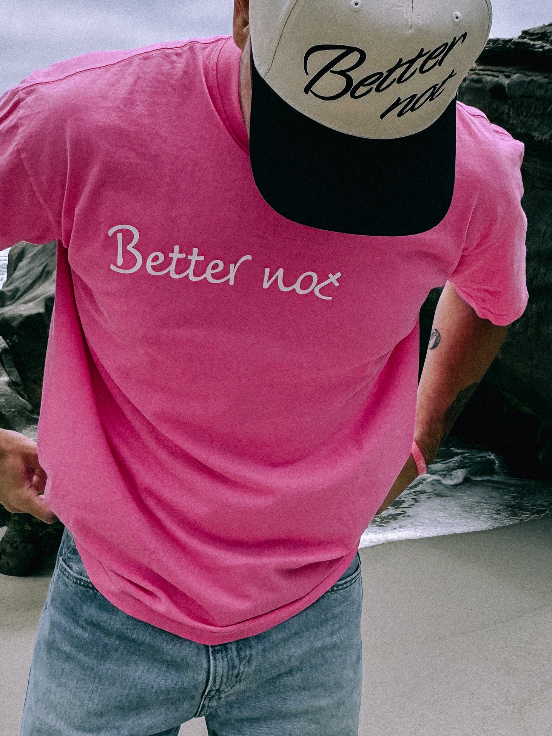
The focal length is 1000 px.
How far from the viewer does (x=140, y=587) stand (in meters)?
1.42

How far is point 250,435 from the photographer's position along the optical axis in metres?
1.45

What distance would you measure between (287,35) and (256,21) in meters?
0.06

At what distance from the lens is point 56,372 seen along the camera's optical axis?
150 centimetres

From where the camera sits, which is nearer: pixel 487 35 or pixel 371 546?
pixel 487 35

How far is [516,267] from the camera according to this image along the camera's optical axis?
1.73 m

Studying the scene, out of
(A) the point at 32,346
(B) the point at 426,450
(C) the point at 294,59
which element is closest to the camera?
(C) the point at 294,59

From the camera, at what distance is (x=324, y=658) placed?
59.8 inches

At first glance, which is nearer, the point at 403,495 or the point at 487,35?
the point at 487,35

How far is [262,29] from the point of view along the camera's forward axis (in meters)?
1.29

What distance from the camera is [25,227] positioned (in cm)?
146

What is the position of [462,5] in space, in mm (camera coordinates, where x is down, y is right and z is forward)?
(-474, 243, 1324)

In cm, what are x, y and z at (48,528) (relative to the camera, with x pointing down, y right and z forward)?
(72, -103, 444)

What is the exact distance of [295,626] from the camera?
1.50 m

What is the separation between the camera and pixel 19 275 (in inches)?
282

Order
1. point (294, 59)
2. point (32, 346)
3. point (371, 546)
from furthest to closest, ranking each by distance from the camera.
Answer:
1. point (32, 346)
2. point (371, 546)
3. point (294, 59)

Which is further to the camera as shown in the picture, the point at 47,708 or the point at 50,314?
the point at 50,314

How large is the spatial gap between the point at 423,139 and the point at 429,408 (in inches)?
31.2

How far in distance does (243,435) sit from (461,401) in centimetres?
82

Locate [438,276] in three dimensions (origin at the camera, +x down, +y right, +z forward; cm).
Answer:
(-14, 25, 157)

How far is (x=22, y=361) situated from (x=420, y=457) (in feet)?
13.7

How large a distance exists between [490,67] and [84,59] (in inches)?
148

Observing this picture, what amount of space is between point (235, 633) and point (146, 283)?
523 mm
